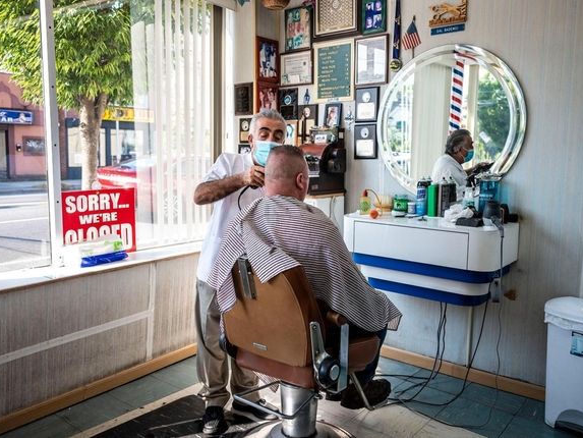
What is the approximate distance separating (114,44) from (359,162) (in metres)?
1.64

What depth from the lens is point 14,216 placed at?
2580 mm

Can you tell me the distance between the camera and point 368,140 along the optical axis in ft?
10.4

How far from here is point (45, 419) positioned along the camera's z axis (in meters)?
2.40

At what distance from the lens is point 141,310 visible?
2.88 m

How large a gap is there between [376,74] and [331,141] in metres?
0.49

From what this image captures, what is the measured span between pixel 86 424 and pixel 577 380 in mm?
2287

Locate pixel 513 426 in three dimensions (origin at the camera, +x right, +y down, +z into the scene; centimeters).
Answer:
(106, 99, 243)

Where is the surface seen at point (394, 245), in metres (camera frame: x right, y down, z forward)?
(0.55, 0.14, 2.69)

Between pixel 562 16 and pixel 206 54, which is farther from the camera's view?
pixel 206 54

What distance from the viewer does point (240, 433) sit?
232cm

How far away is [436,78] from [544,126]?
65 cm

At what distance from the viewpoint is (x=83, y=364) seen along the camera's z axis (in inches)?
102

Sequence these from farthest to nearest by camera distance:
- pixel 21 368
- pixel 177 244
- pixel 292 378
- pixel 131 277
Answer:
pixel 177 244, pixel 131 277, pixel 21 368, pixel 292 378

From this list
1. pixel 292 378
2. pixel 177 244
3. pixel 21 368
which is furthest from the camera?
pixel 177 244

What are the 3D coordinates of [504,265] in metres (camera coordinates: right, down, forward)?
(1.08, 0.24, 2.58)

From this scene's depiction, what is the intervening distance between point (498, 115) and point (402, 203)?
0.69 meters

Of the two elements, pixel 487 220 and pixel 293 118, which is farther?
pixel 293 118

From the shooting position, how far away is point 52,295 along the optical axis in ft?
8.01

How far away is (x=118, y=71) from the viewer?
2.94m

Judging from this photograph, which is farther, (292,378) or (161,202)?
(161,202)

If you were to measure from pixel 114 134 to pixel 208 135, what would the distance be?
0.72m

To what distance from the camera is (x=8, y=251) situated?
255 centimetres
